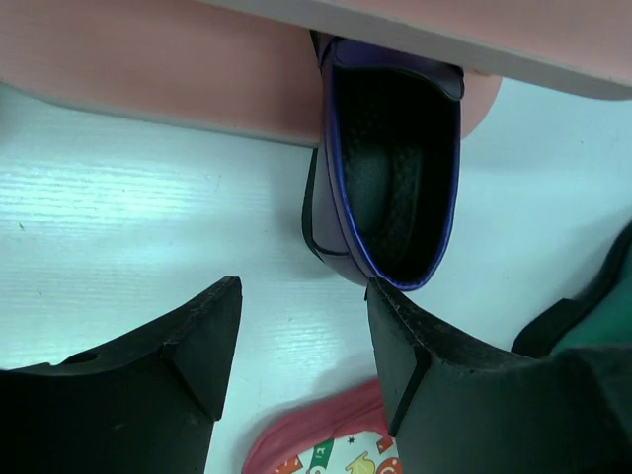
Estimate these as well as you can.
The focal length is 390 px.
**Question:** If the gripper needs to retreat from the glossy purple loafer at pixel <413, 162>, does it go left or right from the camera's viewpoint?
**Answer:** left

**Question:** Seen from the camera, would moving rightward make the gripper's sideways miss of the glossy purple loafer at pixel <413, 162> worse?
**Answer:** no

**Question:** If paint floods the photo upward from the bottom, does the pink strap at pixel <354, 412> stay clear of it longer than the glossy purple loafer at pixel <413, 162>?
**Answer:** no

